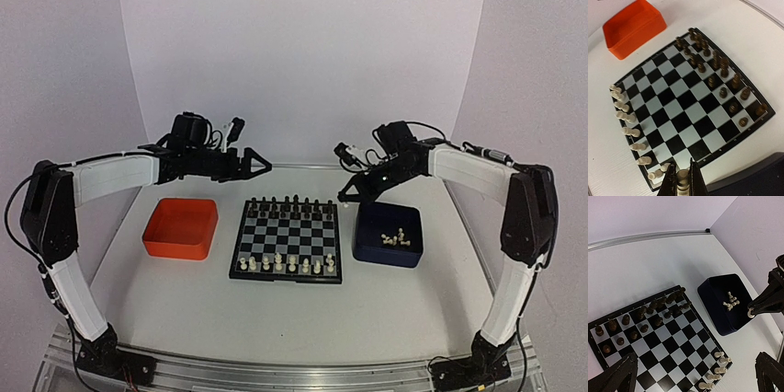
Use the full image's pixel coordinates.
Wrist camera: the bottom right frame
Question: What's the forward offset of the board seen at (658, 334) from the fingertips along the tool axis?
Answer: 163 millimeters

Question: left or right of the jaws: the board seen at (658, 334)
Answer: left

